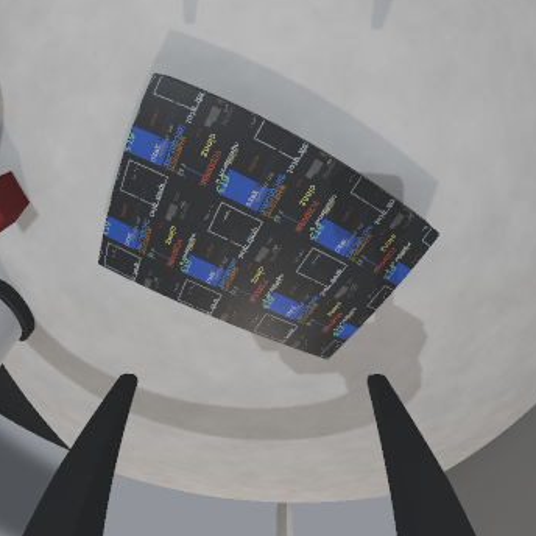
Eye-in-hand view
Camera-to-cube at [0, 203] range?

Seen from the camera, the cube at [0, 203] lies at a depth of 0.151 metres.

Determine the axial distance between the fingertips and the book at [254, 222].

Projected onto the approach axis, the distance from the fingertips to the book at [254, 222] comes to 0.091 metres.

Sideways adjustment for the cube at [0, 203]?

For the fingers to line up with the cube at [0, 203], the hand should shift 0.210 metres to the left.

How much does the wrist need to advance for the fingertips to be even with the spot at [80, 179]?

The spot at [80, 179] lies ahead of the gripper tips, along the gripper axis, by 0.119 metres.

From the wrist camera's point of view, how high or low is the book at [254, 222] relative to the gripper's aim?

The vertical component of the book at [254, 222]'s offset from the gripper axis, in the wrist image, is 0.031 metres up.

